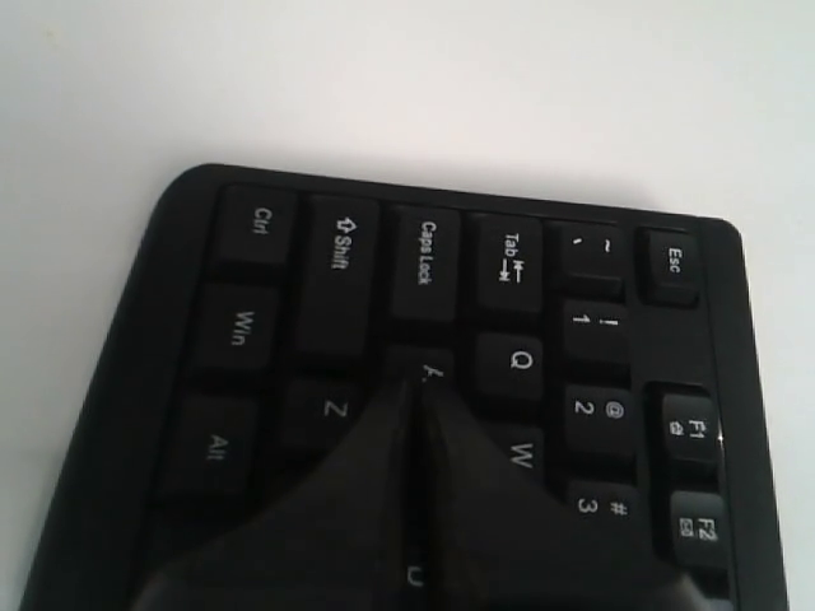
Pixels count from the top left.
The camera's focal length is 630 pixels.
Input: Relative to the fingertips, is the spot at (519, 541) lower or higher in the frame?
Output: lower
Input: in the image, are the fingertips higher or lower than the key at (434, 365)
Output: lower
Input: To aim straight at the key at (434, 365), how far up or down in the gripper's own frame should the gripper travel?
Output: 0.011 m up
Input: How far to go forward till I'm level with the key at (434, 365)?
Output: about 0.016 m
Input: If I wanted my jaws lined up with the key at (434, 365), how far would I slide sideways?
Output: 0.005 m to the right
